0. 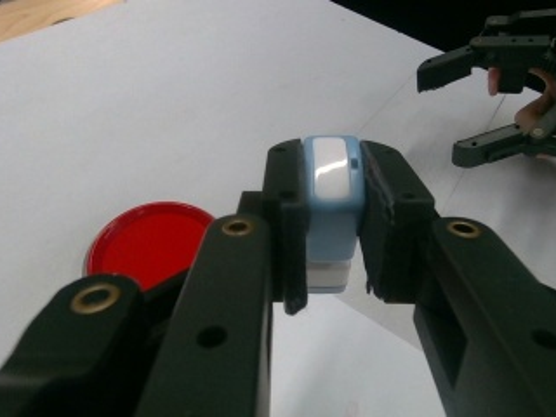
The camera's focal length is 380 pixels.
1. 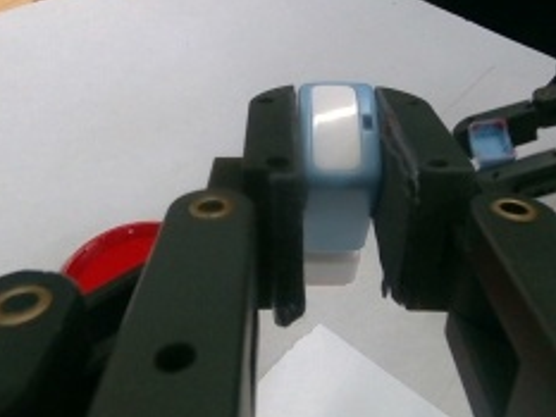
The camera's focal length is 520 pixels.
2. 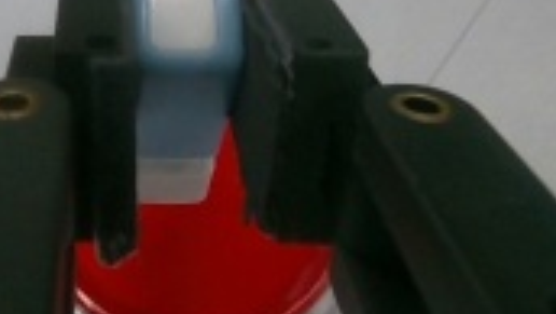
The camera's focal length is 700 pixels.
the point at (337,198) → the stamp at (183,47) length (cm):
3
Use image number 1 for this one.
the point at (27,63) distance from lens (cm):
34
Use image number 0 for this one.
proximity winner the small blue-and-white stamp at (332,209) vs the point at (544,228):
small blue-and-white stamp at (332,209)
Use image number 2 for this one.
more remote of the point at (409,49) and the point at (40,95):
point at (409,49)
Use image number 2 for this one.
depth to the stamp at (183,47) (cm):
10
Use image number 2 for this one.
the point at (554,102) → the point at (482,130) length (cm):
14
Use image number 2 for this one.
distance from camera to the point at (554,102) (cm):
21
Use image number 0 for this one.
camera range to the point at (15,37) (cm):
38
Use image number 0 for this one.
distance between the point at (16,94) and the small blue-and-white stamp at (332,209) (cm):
31
